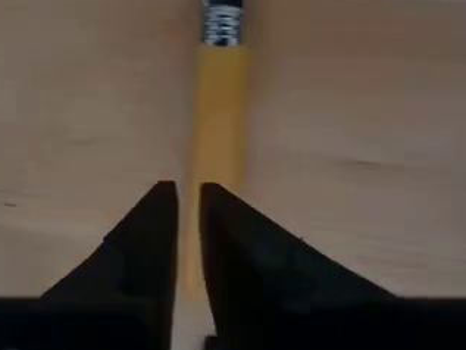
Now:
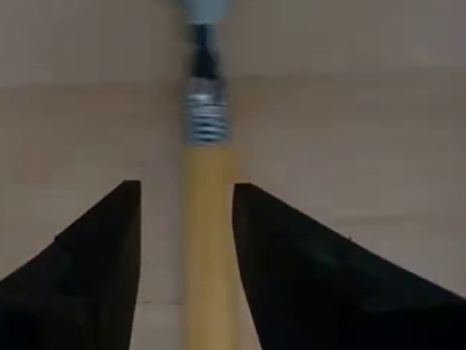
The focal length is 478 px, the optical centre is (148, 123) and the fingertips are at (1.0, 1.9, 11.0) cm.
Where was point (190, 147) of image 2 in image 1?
[204, 47]
